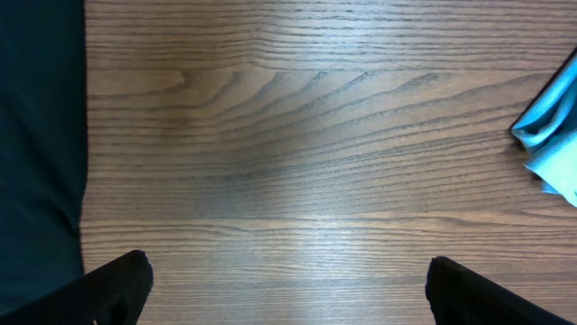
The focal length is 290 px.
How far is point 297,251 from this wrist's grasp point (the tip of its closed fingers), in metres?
0.182

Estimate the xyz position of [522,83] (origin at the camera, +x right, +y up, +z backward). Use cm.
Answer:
(18.0, 6.2, -22.4)

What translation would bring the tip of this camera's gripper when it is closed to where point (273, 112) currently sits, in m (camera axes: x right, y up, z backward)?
(-0.011, 0.073, -0.128)

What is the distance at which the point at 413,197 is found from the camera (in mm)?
256

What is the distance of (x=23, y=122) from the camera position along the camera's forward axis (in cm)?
20.2

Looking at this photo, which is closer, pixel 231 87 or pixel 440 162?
pixel 231 87

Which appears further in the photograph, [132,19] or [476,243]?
[476,243]

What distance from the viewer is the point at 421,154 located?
0.242m

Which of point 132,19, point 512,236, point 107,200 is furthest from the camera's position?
point 512,236

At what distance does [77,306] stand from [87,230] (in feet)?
0.753

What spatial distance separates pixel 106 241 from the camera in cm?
25.7

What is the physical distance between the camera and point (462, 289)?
7.7cm

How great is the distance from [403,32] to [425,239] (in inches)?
7.21

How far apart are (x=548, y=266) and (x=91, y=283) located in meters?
0.387

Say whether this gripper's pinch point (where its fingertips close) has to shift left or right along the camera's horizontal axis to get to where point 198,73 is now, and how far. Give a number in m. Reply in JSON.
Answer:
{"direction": "left", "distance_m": 0.064}

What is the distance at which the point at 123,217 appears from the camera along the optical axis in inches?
9.81

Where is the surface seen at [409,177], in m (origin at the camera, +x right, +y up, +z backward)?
(0.102, -0.012, -0.249)

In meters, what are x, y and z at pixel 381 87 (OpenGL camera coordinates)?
(0.070, 0.058, -0.220)

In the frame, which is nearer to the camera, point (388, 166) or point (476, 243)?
point (388, 166)

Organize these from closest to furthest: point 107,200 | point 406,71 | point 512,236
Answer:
point 406,71 < point 107,200 < point 512,236

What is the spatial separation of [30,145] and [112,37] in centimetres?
9.8

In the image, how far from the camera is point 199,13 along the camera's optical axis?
0.647 ft

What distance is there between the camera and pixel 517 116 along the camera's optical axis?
23.4 cm

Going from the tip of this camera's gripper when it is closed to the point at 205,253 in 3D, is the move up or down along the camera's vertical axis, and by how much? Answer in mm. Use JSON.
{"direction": "down", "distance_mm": 48}

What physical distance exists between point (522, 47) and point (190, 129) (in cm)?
25.6

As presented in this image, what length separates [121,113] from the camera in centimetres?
21.8

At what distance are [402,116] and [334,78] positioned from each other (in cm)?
6.2
